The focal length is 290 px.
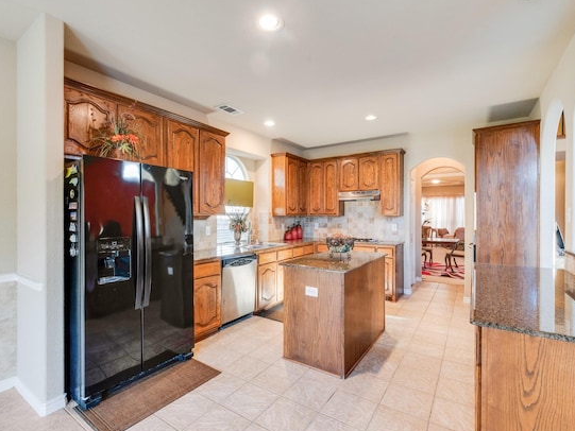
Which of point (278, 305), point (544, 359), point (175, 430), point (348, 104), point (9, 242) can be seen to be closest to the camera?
point (544, 359)

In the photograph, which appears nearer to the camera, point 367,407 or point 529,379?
point 529,379

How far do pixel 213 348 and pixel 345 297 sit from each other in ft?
4.85

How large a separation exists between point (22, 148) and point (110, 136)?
0.59 meters

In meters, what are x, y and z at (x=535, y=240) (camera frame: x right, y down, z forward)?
(2.84, 0.29, 3.37)

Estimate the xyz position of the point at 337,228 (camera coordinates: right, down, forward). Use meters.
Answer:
(0.96, 0.26, 5.64)

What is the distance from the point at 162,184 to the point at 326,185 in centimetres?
351

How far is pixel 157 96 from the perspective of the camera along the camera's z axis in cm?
331

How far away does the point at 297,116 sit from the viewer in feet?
13.1

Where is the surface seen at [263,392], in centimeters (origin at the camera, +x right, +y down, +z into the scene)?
(-19, 134, 221)

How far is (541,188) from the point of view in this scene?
3321mm

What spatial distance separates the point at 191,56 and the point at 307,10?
43.8 inches

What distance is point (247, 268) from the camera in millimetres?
3683

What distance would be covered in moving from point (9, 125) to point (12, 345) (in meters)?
1.70

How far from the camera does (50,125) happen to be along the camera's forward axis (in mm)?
1975

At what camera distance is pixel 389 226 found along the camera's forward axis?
5140 millimetres

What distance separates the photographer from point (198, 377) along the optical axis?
2.40m

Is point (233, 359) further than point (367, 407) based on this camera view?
Yes

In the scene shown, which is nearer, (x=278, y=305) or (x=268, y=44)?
(x=268, y=44)

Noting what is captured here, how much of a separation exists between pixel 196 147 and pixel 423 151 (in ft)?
11.8

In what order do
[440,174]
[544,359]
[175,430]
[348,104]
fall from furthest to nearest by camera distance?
[440,174], [348,104], [175,430], [544,359]

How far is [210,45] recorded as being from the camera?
7.56ft

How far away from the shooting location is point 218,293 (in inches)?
129
